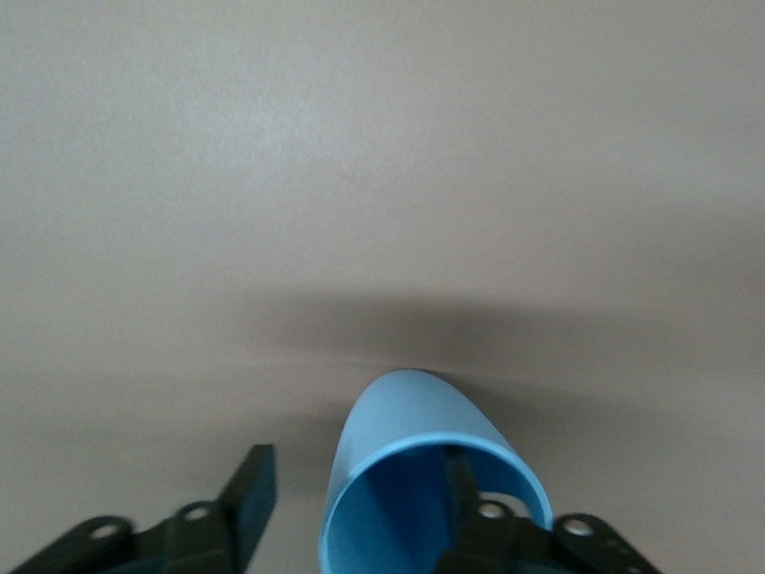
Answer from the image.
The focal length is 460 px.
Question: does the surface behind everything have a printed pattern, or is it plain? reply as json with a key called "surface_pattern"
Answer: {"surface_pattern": "plain"}

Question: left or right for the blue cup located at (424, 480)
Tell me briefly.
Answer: Right, judging by the image.

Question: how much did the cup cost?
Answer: can't tell from the photo

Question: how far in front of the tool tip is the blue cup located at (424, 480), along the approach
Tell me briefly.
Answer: Approximately 2.6 in.

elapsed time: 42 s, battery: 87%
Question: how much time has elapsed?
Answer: 42 s have elapsed.

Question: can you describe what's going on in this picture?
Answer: a light blue cup is lying on a plain greyish surface with its open end facing the camera. two black gripper fingers come in from the bottom edge, and the right one reaches into the mouth of the cup. soft shadows fall across the surface behind it.

